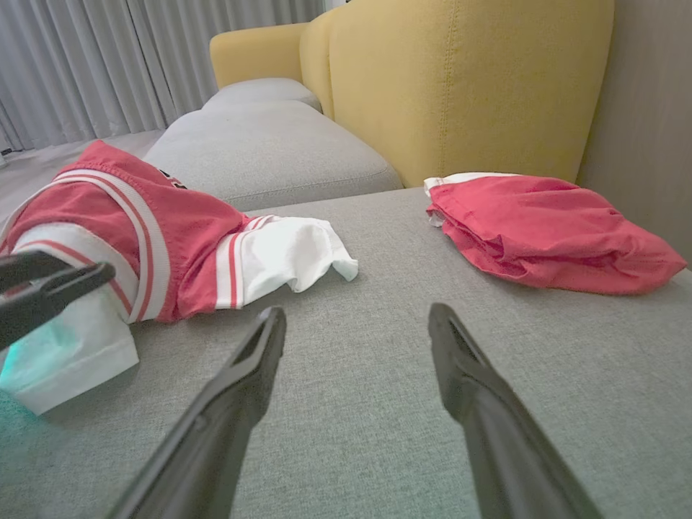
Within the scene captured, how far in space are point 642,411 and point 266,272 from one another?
0.241 m

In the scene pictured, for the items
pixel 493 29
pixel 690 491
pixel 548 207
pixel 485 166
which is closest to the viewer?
pixel 690 491

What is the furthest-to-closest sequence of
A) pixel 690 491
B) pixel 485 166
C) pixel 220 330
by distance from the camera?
pixel 485 166 > pixel 220 330 > pixel 690 491

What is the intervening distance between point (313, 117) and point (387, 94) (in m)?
0.360

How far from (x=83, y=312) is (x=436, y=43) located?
591mm

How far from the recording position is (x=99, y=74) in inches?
123.61

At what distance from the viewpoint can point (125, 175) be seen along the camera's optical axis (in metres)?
0.245

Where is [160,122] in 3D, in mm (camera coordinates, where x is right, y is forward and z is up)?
(-1717, 3397, 1260)

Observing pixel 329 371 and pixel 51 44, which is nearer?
pixel 329 371

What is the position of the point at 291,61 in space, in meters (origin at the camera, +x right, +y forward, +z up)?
(-0.379, 2.586, 1.376)

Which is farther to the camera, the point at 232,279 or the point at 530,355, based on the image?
the point at 232,279

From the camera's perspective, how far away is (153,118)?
337.0 centimetres

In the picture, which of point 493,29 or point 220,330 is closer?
point 220,330

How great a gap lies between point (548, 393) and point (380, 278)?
141 mm

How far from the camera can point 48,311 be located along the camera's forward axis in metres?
0.161

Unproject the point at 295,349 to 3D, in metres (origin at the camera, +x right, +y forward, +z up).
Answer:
(-0.032, 0.224, -0.058)

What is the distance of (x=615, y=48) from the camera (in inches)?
23.02

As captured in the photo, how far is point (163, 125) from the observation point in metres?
3.411

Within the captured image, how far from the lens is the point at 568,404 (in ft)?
0.600

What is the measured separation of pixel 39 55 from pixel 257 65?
1.979 metres

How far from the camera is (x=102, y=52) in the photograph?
3.070 metres

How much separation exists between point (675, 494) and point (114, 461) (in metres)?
0.266

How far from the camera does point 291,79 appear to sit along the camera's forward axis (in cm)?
260.5
